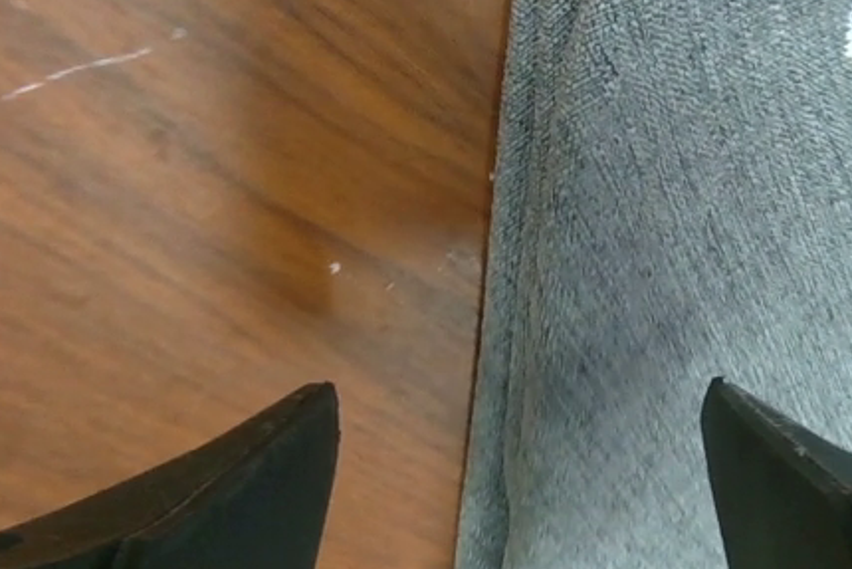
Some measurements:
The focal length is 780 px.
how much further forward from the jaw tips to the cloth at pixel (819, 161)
36 millimetres
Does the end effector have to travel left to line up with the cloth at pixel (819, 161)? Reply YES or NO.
NO
